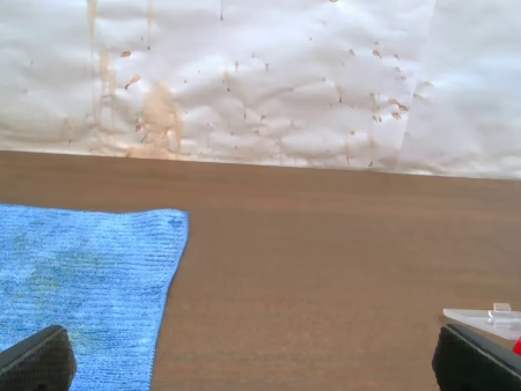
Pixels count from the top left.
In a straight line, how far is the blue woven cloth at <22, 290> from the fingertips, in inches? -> 12.2 in
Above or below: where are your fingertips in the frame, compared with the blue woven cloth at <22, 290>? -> below
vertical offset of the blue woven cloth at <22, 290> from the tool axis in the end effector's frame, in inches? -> 5.5 in down
